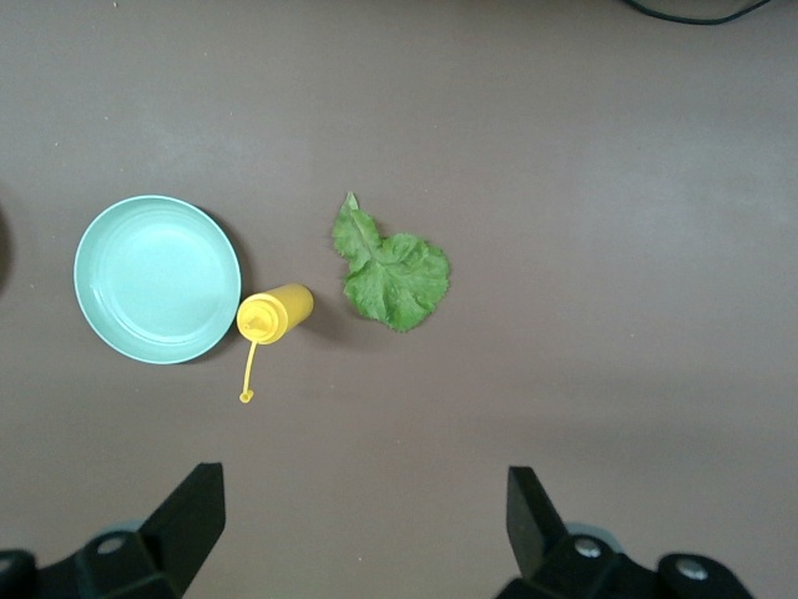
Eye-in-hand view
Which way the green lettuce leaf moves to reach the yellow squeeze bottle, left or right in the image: left.
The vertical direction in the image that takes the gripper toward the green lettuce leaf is up.
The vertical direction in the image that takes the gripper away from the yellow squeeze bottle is down.
